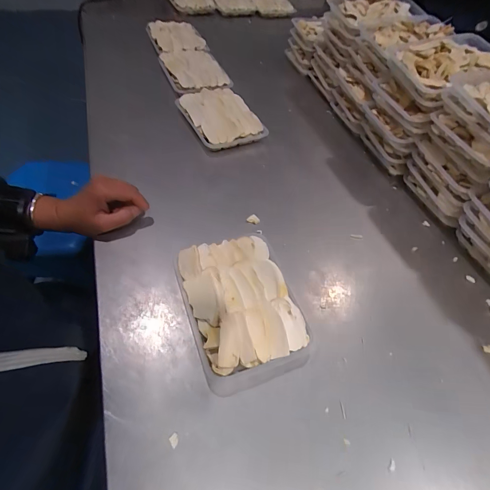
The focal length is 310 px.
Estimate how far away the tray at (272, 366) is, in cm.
38.7
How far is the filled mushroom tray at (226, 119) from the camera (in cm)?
63.4
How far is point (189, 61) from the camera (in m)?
0.76
